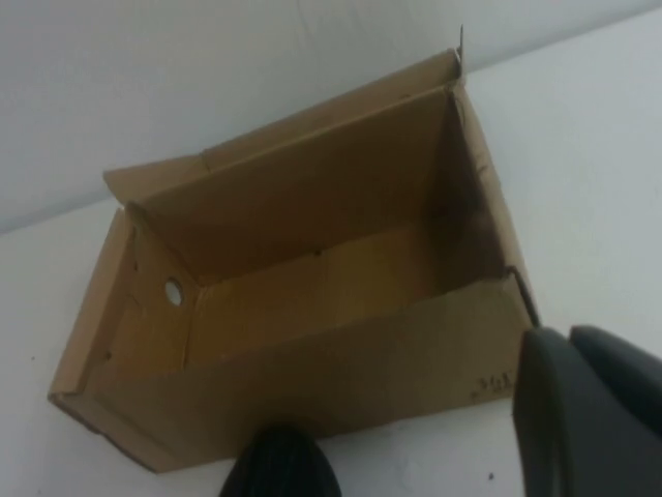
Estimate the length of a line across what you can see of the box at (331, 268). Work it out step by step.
True size ~ 32.4 cm
Edges: (64, 351), (507, 214)
Size in the image = sqrt((507 - 64)**2 + (351 - 214)**2) = 464 px
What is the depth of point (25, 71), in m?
0.759
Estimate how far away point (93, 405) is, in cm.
42.0
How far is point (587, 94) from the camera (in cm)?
63.5
